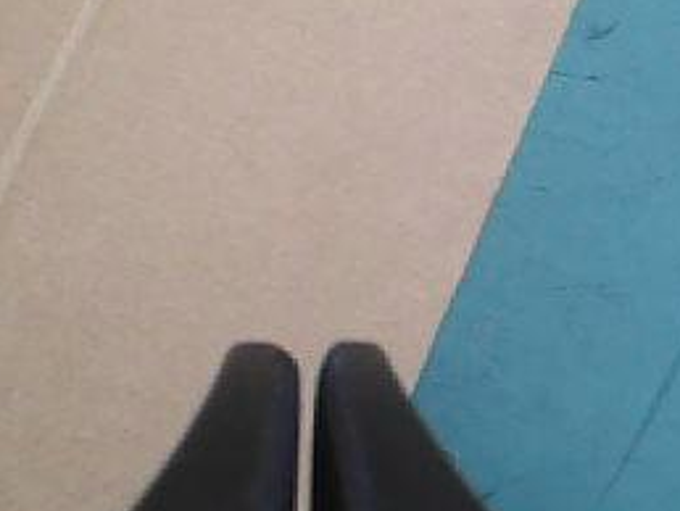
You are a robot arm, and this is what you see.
1. What's the 3D distance pixel (423, 256) to pixel (665, 467)? Give it in centimetres. Leave out the unit.
6.6
2. If I'm looking through this camera, how far away is pixel (154, 117)? Give it in centimetres. Leave out the unit.
28.8
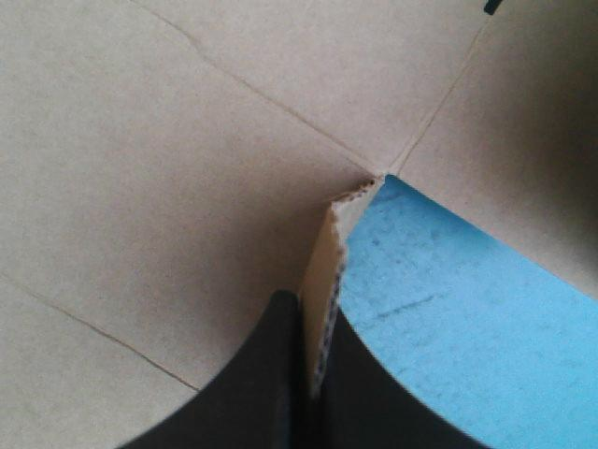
3. What's the 3D distance pixel (467, 152) to pixel (377, 143)? Give it in centimetres. Leave out the unit.
3.7
4. If I'm looking through this camera, how far away is pixel (42, 323)? Give it in centimetres. Leave out the unit.
17.2
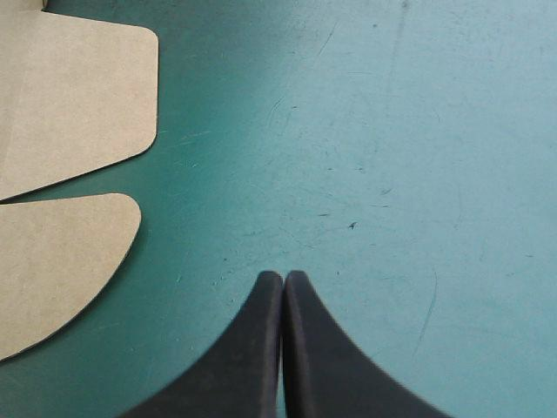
5. What's the 3D distance pixel (414, 289) to pixel (280, 252)? Give it in centimetres. Leave out the unit.
8.2
6. If I'm looking through this camera, how far away is pixel (444, 29)? Give it in centimetres. Leave out the unit.
35.8
